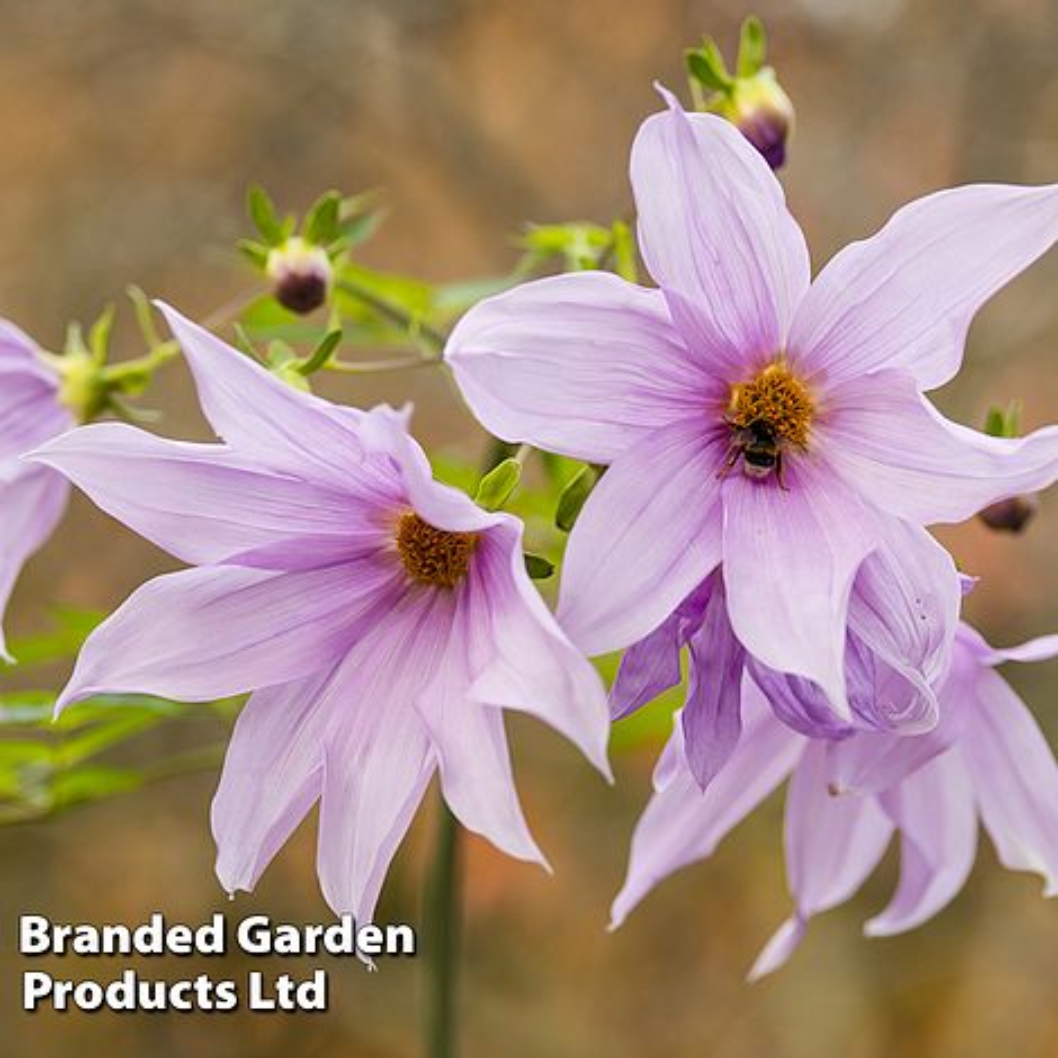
- Okay, and how long is the orange-brown flower disc at (x=773, y=404)? (in millimetres) No need to be exact. Don't use digits.
- Nineteen millimetres.
- How much is the width of the flower bud at (x=759, y=113)? (in millimetres) No need to be exact. Don't use digits.
- Sixteen millimetres.
- how far away is the flower bud at (x=759, y=113) from the camera in this shot
(in millimetres) No need to be exact. Don't use digits.
- Seven hundred ten millimetres.
